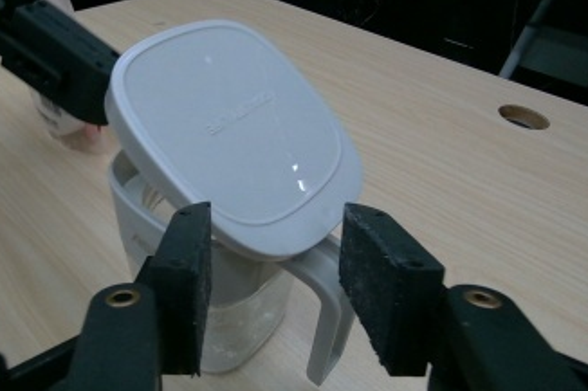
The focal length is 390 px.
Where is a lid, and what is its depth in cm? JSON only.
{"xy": [237, 141], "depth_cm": 14.1}
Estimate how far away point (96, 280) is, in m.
0.237
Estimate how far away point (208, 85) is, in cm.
14.5
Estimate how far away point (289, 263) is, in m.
0.140
